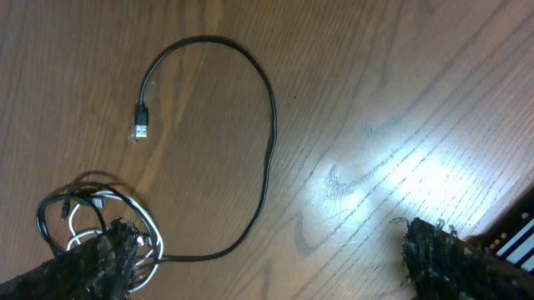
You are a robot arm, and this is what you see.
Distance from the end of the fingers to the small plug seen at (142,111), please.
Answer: Approximately 26.8 centimetres.
